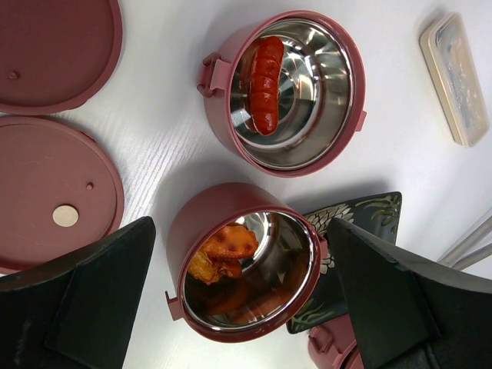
Q1. Measuring sideways from the black flower-patterned square plate near (374, 213), which edge of the frame, left or right, could a ruler reach only in the longest distance?
A1. left

Q2. Mirror this picture across its horizontal midline: is the red lid near (60, 45) now right or left of centre?
A2. left

Q3. In a 180-degree rotated copy of this photo, is the gripper to the left of the red lid near (60, 45)?
A3. yes

